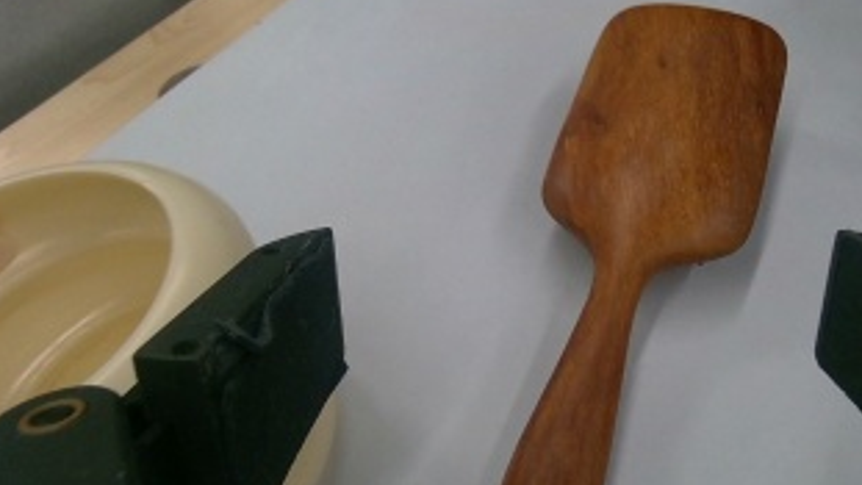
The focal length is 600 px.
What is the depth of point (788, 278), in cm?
24.5
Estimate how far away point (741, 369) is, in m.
0.223
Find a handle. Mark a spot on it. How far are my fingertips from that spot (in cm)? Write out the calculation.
Where the fingertips would meet: pixel (572, 263), depth: about 11.2 cm
Handle: pixel (552, 483), depth: about 18.5 cm
Ahead = object depth - fingertip depth = 18.5 - 11.2 = 7.3 cm
Right of the fingertips: about 0.1 cm
Down from the fingertips: about 6.9 cm
Total distance = sqrt(ahead^2 + right^2 + down^2) = sqrt(7.3^2 + 0.1^2 + 6.9^2) = 10.0 cm
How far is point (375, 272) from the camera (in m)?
0.260
